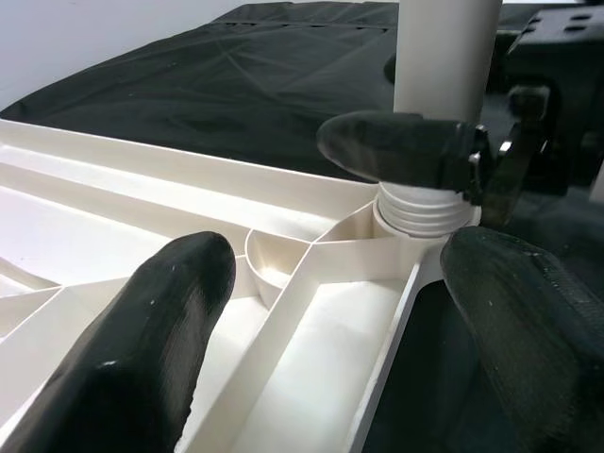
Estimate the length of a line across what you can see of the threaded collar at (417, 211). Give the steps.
True size ≈ 4.4 cm
Endpoints: (374, 206), (471, 218)
Size in pixels = √((471 − 374)² + (218 − 206)²) = 98 px
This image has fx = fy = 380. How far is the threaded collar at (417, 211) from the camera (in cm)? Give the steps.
Depth = focal length × true size / size in pixels = 380 × 4.4 / 98 = 17.1 cm
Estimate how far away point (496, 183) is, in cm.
13.4
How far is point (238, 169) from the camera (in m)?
0.254
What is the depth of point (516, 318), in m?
0.069
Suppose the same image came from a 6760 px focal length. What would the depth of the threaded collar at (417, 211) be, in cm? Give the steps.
Depth = focal length × true size / size in pixels = 6760 × 4.4 / 98 = 303.5 cm
